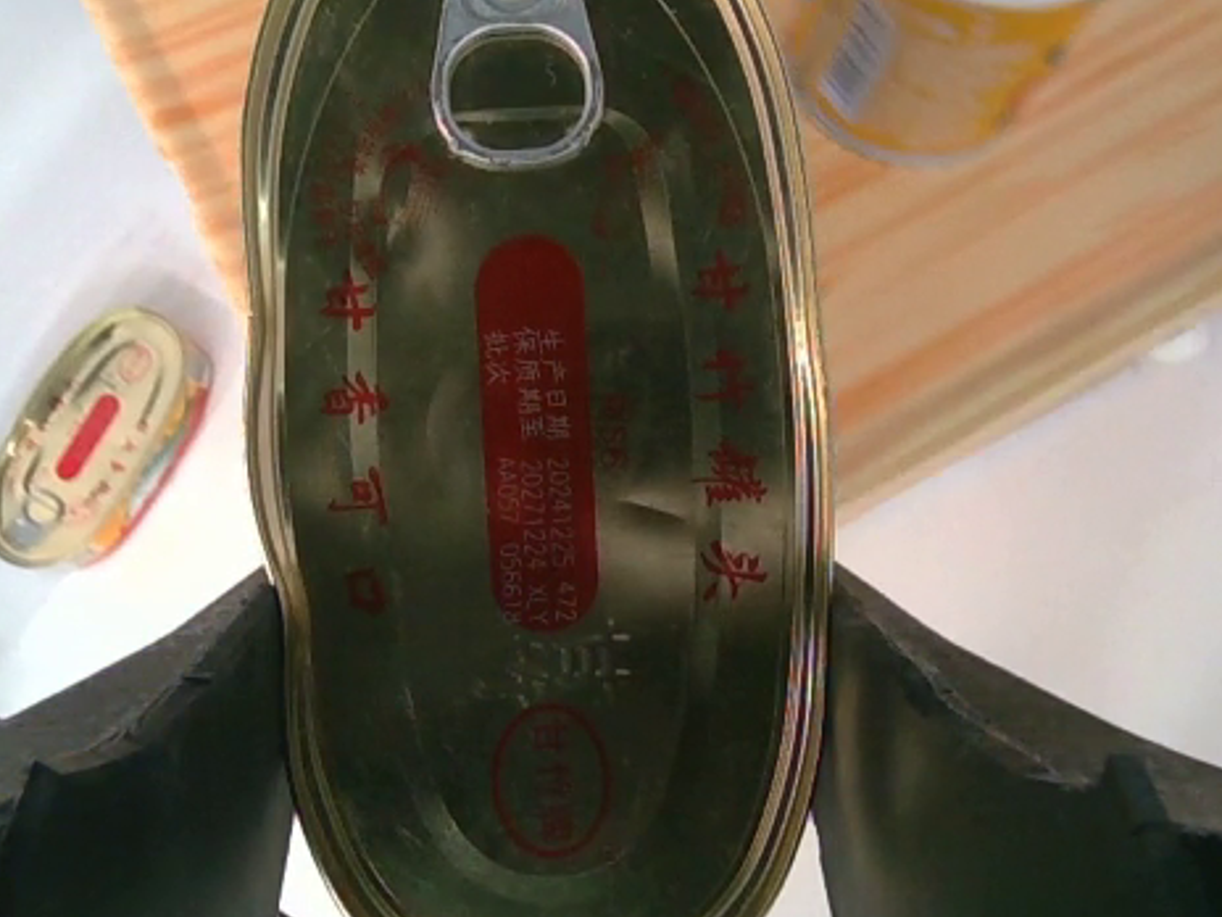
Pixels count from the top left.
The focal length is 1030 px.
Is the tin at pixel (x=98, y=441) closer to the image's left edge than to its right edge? yes
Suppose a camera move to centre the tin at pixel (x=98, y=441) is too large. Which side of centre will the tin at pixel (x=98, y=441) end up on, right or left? right
